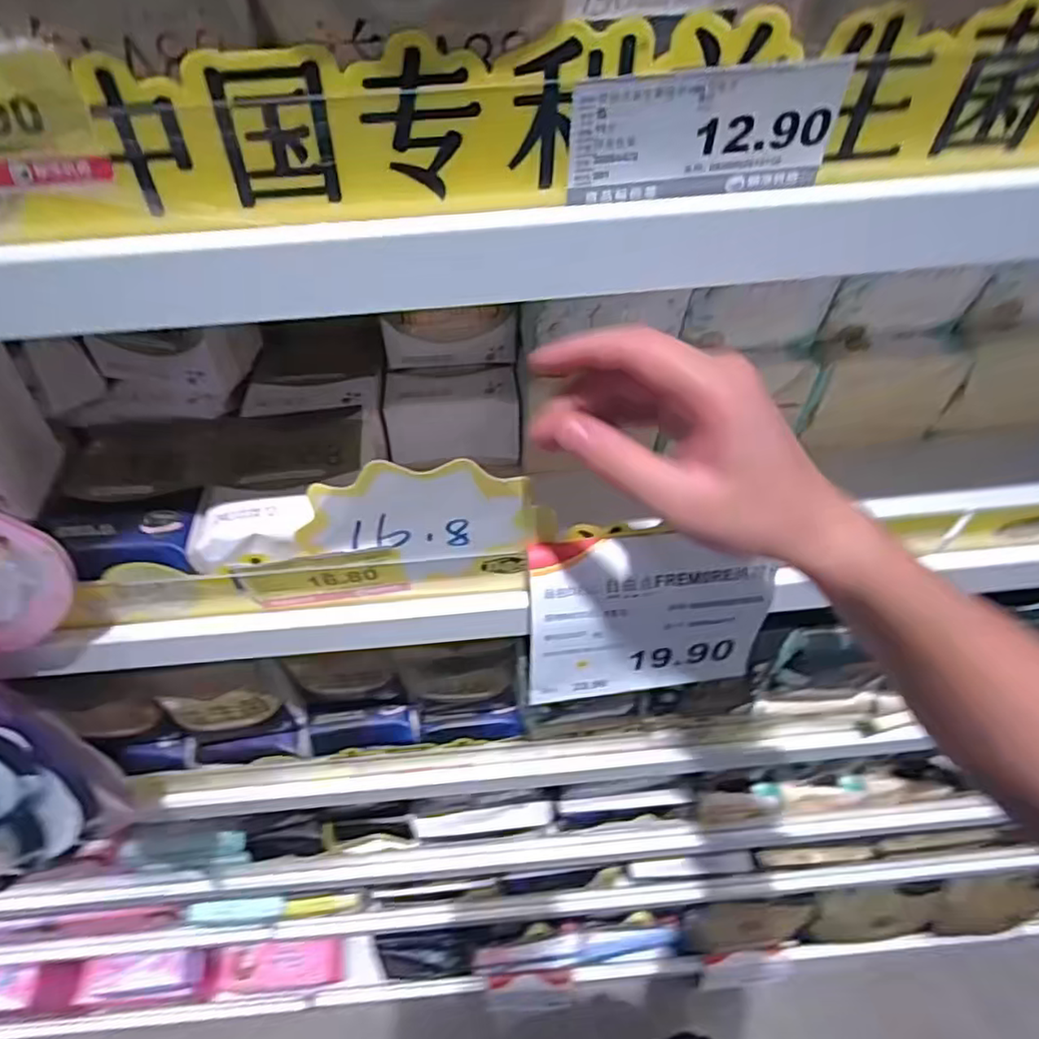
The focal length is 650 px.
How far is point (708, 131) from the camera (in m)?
0.213
